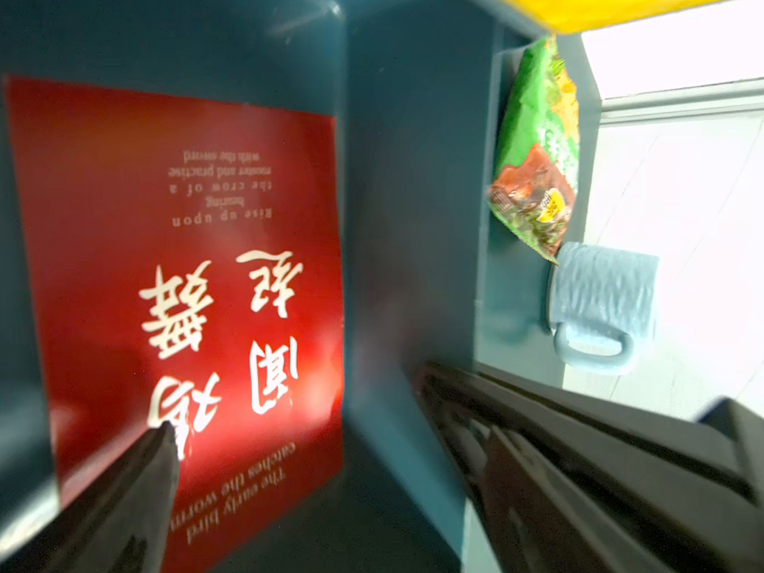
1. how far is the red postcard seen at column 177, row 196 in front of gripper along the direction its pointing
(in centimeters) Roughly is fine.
3
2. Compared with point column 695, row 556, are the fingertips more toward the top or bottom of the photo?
top
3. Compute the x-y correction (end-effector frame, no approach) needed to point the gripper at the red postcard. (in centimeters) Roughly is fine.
4 to the left, 5 up
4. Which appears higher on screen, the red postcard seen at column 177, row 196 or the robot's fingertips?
the red postcard seen at column 177, row 196
